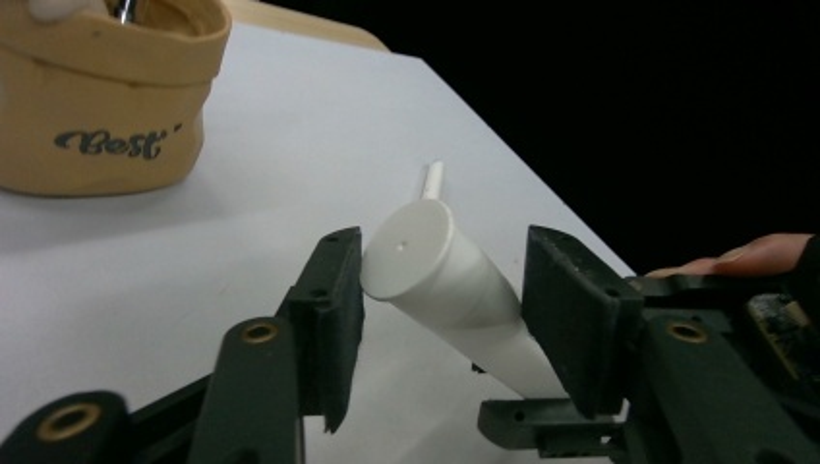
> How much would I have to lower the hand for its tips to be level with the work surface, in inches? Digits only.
3.4
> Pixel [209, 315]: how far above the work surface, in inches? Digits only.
0.0
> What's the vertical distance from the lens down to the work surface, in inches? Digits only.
6.0
